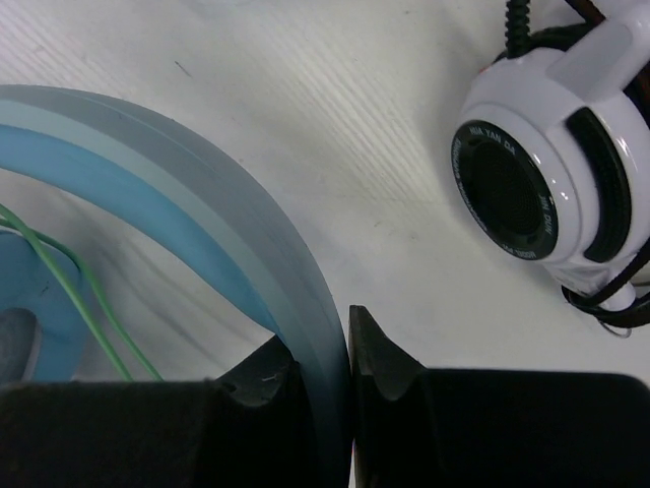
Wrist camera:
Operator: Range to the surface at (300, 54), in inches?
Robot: Maybe 7.7in.
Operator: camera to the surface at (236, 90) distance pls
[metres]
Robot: 0.199m from the camera.
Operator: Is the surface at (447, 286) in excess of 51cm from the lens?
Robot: no
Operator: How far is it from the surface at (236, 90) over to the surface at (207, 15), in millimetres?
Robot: Roughly 35mm.
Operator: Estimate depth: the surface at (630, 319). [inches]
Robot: Depth: 7.7in.
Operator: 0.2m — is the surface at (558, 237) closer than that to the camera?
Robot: yes
